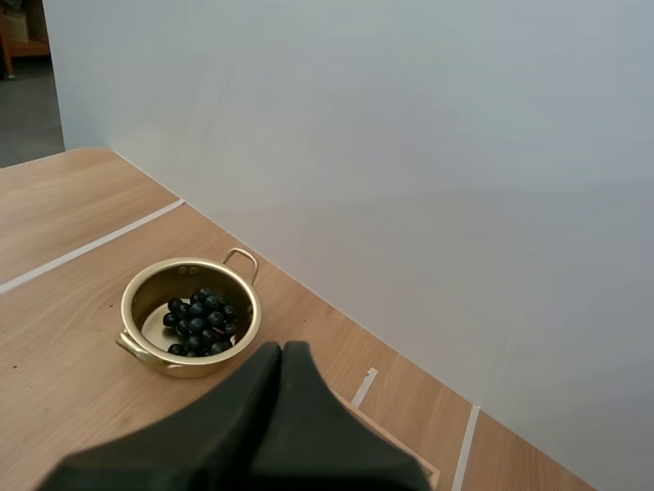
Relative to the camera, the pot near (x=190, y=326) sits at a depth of 49.0 cm.
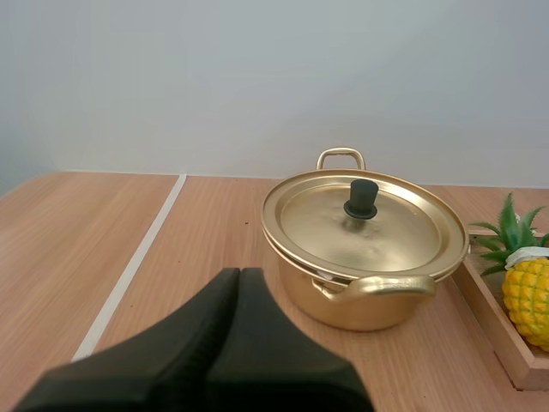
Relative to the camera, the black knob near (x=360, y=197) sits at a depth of 27.2 cm.
